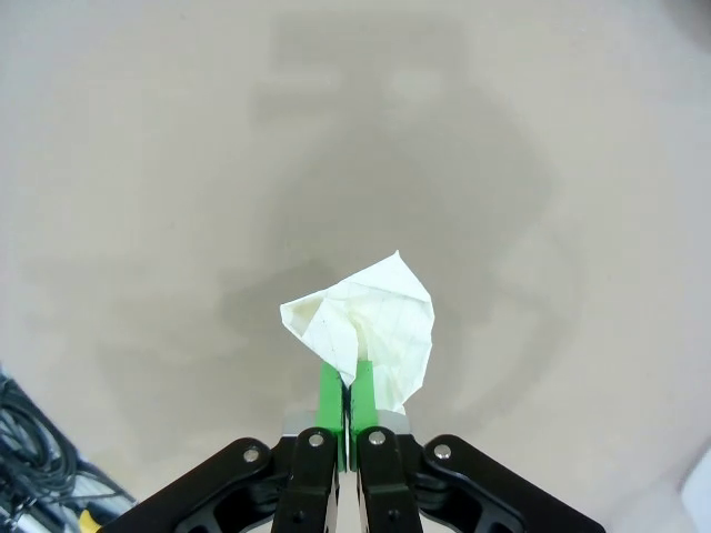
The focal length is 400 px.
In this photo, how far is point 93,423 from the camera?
9.14 inches

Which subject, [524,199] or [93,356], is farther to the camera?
[93,356]

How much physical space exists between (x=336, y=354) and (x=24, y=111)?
0.205 meters

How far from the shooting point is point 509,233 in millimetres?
173

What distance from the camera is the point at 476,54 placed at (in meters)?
0.142

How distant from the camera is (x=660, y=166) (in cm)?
15.6

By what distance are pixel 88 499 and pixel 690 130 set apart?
82.7cm

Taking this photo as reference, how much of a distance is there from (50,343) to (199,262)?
0.135m

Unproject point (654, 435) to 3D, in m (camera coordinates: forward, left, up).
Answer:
(0.232, -0.231, -0.121)

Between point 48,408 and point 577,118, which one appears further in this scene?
point 48,408

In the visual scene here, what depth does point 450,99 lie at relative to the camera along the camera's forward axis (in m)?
0.150

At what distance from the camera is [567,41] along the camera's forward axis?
13.6 centimetres

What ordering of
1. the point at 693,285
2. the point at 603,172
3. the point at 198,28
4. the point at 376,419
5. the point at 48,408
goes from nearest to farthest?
the point at 376,419
the point at 198,28
the point at 603,172
the point at 693,285
the point at 48,408

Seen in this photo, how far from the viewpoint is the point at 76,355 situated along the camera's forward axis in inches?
8.22

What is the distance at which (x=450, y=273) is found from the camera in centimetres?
18.2

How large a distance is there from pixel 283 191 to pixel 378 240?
1.81 inches

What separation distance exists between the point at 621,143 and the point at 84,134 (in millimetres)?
256

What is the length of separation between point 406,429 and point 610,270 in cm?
14.3

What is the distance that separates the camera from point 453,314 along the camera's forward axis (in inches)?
7.50

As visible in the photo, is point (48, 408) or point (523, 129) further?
point (48, 408)

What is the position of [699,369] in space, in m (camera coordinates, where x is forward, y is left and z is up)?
(0.208, -0.247, -0.065)

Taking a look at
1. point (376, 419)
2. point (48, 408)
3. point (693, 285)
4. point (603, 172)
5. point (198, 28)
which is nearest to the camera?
point (376, 419)

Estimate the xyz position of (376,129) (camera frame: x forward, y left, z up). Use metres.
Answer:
(0.157, -0.008, 0.060)
